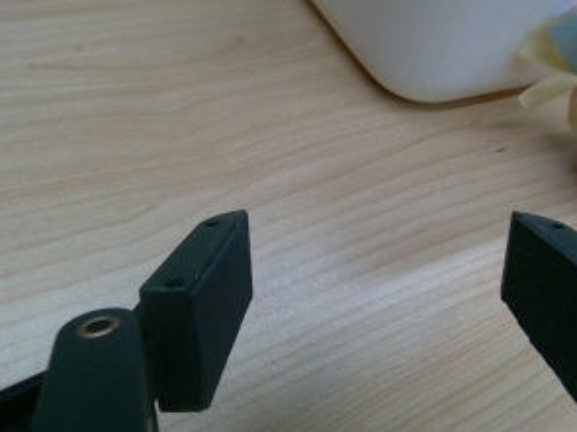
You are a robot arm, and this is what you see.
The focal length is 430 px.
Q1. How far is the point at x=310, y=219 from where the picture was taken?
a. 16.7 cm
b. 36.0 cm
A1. a

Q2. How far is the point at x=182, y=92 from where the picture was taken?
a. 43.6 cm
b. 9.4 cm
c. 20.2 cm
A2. c

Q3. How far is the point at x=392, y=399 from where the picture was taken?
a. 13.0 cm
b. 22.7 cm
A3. a

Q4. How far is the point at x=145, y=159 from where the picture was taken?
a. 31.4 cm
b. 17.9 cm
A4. b

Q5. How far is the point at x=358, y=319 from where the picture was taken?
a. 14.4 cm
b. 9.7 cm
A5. a

